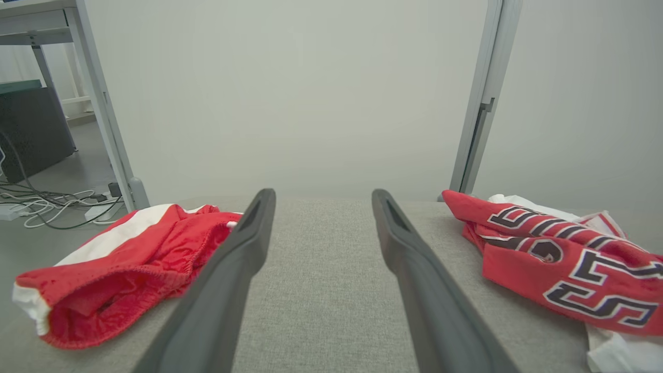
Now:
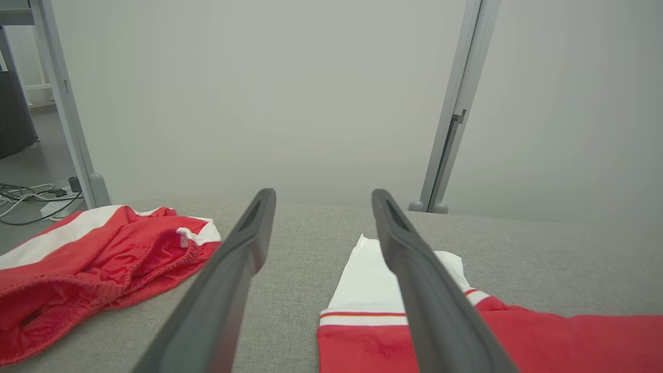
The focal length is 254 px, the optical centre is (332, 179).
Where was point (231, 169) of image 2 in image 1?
[260, 168]
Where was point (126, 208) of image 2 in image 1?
[176, 206]
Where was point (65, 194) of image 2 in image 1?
[106, 198]
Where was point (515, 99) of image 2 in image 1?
[545, 83]
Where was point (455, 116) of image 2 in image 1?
[482, 105]
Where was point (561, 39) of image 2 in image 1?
[592, 18]
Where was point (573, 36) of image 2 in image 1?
[605, 14]
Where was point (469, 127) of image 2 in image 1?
[497, 116]
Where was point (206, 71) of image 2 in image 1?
[234, 75]
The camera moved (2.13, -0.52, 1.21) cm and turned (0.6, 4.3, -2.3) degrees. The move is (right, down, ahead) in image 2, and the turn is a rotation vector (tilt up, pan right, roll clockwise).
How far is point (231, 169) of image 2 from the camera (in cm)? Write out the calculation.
Same point in image 1: (260, 168)
Lens distortion: small
With the camera's turn undone = (260, 168) rotated by (-0.6, -4.3, 2.3) degrees = (239, 167)
Parallax in x = 239 − 231 = 8 px, too small to triangulate
Estimated depth ≈ 70.9 cm
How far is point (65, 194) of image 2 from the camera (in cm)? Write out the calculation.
Same point in image 1: (106, 198)
Lens distortion: too large to triangulate
Estimated depth ≈ 101.2 cm
